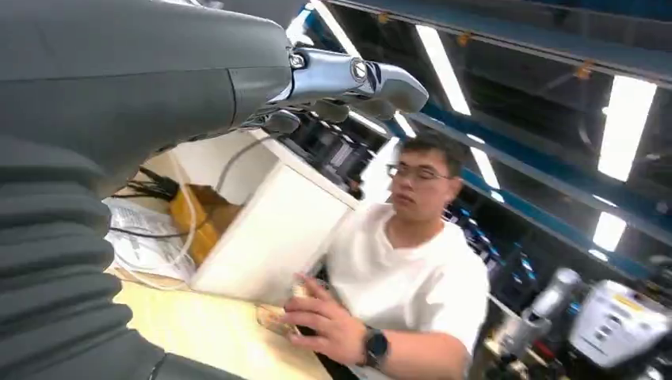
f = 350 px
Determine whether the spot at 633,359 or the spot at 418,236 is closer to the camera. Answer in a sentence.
The spot at 633,359 and the spot at 418,236 differ in depth, and the closer of them is the spot at 418,236.
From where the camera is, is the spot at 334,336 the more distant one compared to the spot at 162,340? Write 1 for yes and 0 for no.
1
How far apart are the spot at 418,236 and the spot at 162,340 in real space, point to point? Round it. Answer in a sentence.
Taking depth into account, the spot at 418,236 and the spot at 162,340 are 52cm apart.
